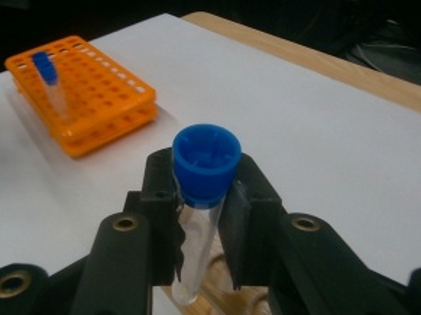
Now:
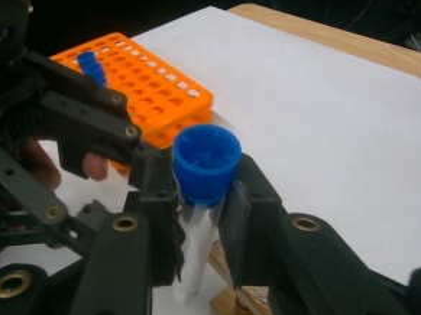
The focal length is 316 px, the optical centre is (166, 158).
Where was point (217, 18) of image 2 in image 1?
[171, 24]
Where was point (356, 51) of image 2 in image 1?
[288, 55]
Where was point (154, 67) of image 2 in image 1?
[107, 67]
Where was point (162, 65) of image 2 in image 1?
[115, 65]
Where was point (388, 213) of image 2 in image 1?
[294, 185]
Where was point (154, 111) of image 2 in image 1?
[104, 105]
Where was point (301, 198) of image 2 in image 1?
hidden
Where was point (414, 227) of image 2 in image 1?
[312, 195]
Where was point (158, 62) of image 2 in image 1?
[111, 63]
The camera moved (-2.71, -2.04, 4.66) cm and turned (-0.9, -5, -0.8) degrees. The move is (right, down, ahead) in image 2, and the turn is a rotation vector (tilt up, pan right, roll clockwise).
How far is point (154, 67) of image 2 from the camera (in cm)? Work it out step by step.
Match in image 1: (107, 67)
Lens distortion: small
Without the rotation = (107, 67) rotated by (0.9, 5, 0.8) degrees = (136, 62)
Disparity in x = 136 - 154 = -18 px
Pixels from centre = 136 - 166 = -30 px
Depth = (focal length · move right - pixels from centre · move ahead) / disparity = (316 · (-2.71) - (-30) · 4.66) / (-18) = (-856.36 - (-139.8)) / (-18) = -716.56 / (-18) = 39.8 cm
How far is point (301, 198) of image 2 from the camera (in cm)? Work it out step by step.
Match in image 1: hidden, so can't triangulate
Depth by eye ≈ 27.5 cm
